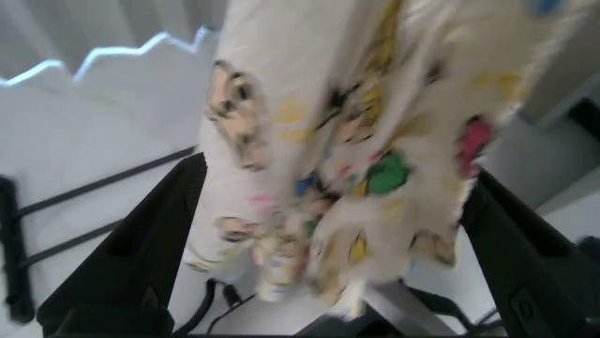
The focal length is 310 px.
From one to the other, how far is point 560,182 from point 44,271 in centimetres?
159.5

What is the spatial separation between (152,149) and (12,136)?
15.95 inches

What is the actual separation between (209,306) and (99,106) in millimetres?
755

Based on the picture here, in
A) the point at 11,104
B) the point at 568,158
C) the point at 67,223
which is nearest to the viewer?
the point at 67,223

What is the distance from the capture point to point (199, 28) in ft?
3.863

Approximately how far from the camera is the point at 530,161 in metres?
1.092

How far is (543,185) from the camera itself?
104.9cm

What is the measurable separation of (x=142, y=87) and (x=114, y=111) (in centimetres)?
12.7

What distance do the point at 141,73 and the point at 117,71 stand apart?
3.13 inches

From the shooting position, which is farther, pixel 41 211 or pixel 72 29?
pixel 72 29

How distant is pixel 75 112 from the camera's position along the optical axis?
0.972m

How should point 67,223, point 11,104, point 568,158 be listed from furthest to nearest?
1. point 568,158
2. point 11,104
3. point 67,223

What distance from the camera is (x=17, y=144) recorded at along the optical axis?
0.890 metres

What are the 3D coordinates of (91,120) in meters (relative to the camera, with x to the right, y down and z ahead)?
(-0.668, -0.165, 0.966)

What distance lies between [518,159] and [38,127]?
63.66 inches

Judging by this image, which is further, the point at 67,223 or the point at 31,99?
the point at 31,99

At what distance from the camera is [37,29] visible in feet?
2.943

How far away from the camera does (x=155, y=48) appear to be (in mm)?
1147

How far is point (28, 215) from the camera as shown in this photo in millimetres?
796

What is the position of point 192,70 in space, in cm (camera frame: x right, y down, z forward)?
(-39.6, -37.8, 112.9)

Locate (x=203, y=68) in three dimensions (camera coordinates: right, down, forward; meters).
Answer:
(-0.359, -0.393, 1.143)

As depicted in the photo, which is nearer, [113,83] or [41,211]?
[41,211]

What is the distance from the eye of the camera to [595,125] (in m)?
1.141
